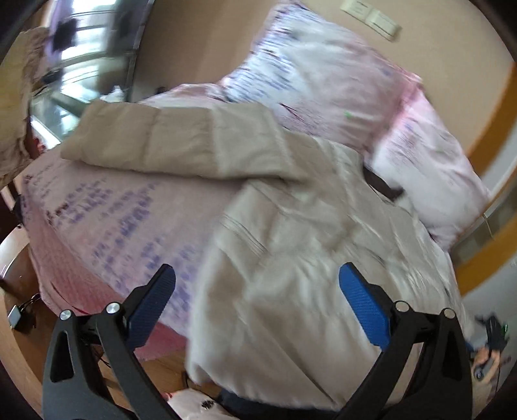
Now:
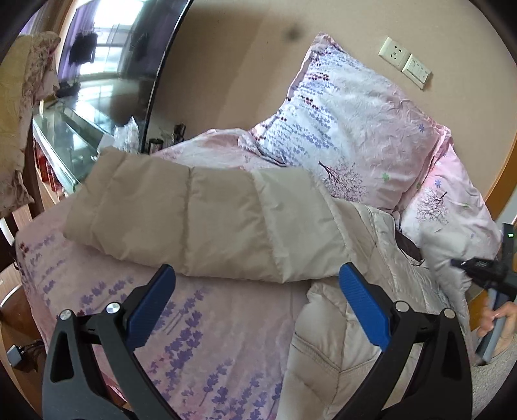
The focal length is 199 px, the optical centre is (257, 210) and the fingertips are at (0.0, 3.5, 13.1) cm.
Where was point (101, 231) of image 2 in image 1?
[87, 147]
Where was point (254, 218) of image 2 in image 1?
[202, 134]
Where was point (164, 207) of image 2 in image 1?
[133, 130]
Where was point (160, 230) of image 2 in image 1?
[128, 143]
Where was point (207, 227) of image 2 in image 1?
[163, 140]
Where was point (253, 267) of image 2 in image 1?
[194, 162]
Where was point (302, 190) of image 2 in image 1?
[249, 115]
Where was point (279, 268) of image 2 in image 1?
[216, 165]
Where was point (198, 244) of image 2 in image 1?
[154, 150]
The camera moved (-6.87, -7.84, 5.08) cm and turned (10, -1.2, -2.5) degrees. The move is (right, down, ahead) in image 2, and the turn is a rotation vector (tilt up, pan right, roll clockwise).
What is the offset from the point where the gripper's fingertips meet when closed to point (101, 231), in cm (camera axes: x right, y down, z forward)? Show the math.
Match in image 1: (87, 147)
Lens distortion: too large to triangulate
Depth by eye ≈ 13.8 cm
Right of the camera ≈ -14.2 cm
Down from the camera ≈ 1.8 cm
Offset = (right, down, depth) - fingertips = (-14.2, 1.8, 13.8) - (0.0, 3.5, 13.1) = (-14.2, -1.7, 0.7) cm
If I closed now, would that point be between the fingertips? no
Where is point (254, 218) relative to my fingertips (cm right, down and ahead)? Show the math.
Match in image 1: (202, 134)
Lens distortion: too large to triangulate
Depth by eye ≈ 24.5 cm
Right of the camera = (x - centre x) · depth / focal length = (254 - 257) · 24.5 / 199 = -0.4 cm
Down from the camera = (y - centre y) · depth / focal length = (218 - 210) · 24.5 / 199 = 1.0 cm
Offset = (right, down, depth) - fingertips = (-0.4, 1.0, 24.5) - (0.0, 3.5, 13.1) = (-0.4, -2.5, 11.4) cm
If I closed now, would that point be between the fingertips? no
